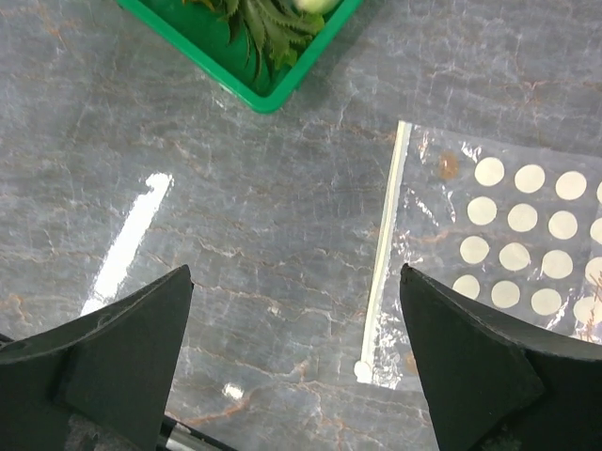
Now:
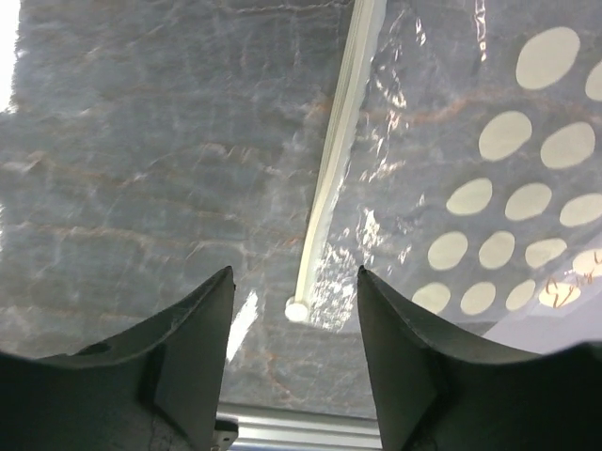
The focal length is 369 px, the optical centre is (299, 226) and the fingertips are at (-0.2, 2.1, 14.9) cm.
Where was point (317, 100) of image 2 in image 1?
[372, 229]
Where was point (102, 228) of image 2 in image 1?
[254, 294]
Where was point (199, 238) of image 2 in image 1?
[305, 306]
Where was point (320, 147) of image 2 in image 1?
[374, 253]
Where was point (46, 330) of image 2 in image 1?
[197, 369]
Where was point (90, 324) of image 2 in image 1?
[226, 368]
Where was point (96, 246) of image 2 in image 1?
[248, 306]
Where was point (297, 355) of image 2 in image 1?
[362, 427]
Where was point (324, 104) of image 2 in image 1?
[375, 231]
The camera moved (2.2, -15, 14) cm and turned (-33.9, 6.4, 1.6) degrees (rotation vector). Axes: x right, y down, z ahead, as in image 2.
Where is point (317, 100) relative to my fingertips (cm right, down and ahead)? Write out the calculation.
Match in image 1: (372, 229)
Lens distortion: small
Without the rotation = (372, 229) rotated by (33.9, -6.4, -1.6) degrees = (335, -18)
Shift in y = -18 - 100 = -118 px
Pixels from centre = -18 - 226 = -244 px
Depth = (focal length × move down - pixels from centre × move ahead) / shift = (369 × (-15) - (-244) × 14) / (-118) = (-5535 - (-3416)) / (-118) = -2119 / (-118) = 18.0 cm
Right of the camera = (x - centre x) × depth / focal length = (317 - 299) × 18.0 / 369 = 0.9 cm
Down from the camera = (y - centre y) × depth / focal length = (100 - 226) × 18.0 / 369 = -6.1 cm
From the fingertips = (right, down, depth) - fingertips = (0.9, -6.1, 18.0) - (-0.2, 2.1, 14.9) = (1.1, -8.2, 3.1) cm
Between the fingers? no
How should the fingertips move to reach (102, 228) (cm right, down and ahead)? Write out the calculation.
Match in image 1: (254, 294)
Lens distortion: small
Without the rotation = (254, 294) rotated by (33.9, -6.4, -1.6) degrees = (204, 67)
Shift in y = 67 - 228 = -161 px
Pixels from centre = 67 - 226 = -159 px
Depth = (focal length × move down - pixels from centre × move ahead) / shift = (369 × (-15) - (-159) × 14) / (-161) = (-5535 - (-2226)) / (-161) = -3309 / (-161) = 20.6 cm
Right of the camera = (x - centre x) × depth / focal length = (102 - 299) × 20.6 / 369 = -11.0 cm
Down from the camera = (y - centre y) × depth / focal length = (228 - 226) × 20.6 / 369 = 0.1 cm
From the fingertips = (right, down, depth) - fingertips = (-11.0, 0.1, 20.6) - (-0.2, 2.1, 14.9) = (-10.8, -2.0, 5.7) cm
Between the fingers? no
